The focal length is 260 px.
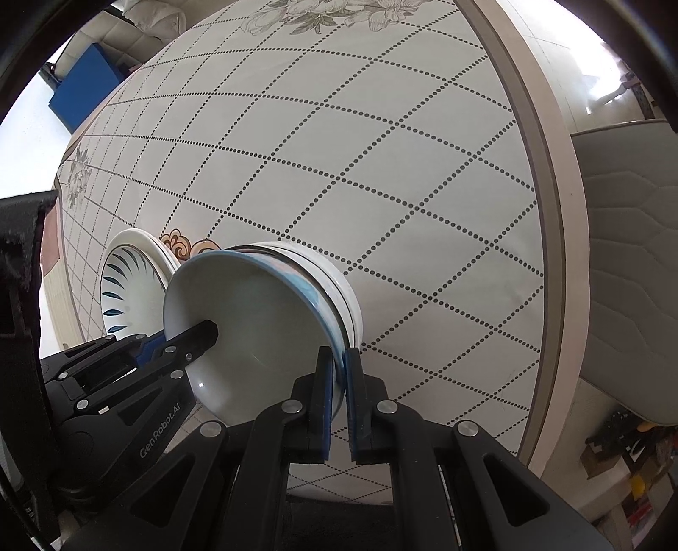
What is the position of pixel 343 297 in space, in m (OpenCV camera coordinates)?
(0.004, 0.005, 0.143)

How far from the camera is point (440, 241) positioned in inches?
6.97

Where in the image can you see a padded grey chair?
(627, 254)

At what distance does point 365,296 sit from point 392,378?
7.6 centimetres

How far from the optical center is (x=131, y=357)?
0.401 ft

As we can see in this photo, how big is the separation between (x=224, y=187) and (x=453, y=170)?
192mm

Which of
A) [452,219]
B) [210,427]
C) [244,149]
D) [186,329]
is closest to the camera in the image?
[210,427]

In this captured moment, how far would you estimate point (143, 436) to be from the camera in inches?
2.52

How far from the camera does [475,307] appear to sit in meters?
0.181

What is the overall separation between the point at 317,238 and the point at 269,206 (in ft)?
0.162

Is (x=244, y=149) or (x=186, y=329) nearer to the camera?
(x=186, y=329)

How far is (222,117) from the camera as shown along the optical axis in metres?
0.193

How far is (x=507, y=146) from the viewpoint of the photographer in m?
0.146

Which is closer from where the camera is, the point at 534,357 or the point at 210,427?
the point at 210,427

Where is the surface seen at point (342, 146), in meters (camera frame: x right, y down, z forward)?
(0.005, -0.107, 0.177)

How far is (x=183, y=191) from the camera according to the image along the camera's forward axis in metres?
0.220

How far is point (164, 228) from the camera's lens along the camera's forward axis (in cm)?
23.6

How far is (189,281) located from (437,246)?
165 mm
